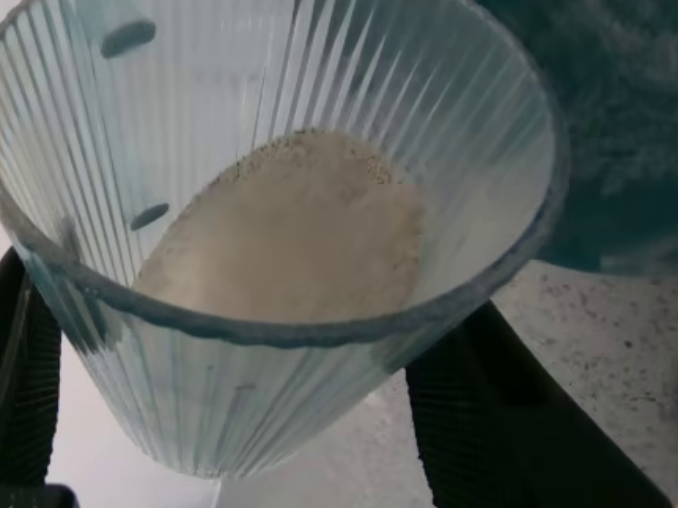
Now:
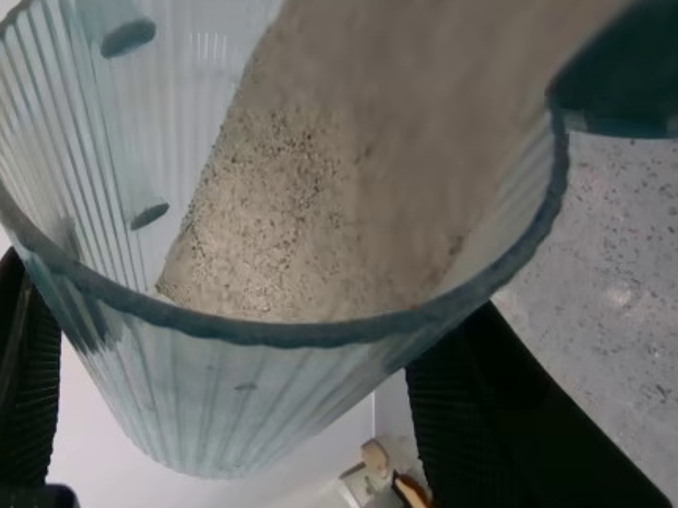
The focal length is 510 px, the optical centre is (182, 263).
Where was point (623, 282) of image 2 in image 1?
hidden
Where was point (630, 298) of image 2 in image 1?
hidden
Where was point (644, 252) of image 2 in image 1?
hidden
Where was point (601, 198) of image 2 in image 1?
hidden
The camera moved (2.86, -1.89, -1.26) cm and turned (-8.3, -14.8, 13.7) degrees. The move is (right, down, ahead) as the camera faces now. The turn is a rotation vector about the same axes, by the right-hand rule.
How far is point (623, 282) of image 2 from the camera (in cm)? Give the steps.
Match in image 1: hidden, so can't triangulate
Estimated depth ≈ 25.1 cm
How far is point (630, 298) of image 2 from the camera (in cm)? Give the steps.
Match in image 1: hidden, so can't triangulate
Estimated depth ≈ 25.2 cm
